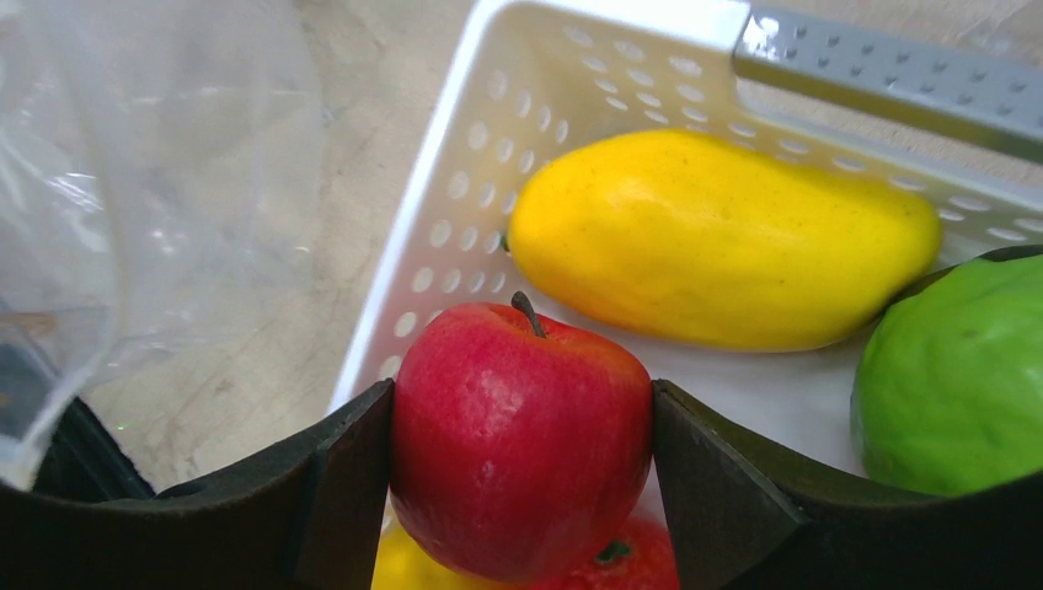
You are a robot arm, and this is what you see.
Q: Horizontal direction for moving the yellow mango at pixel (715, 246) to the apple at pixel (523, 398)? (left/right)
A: left
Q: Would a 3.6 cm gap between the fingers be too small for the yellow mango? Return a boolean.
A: true
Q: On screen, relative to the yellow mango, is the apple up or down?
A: down
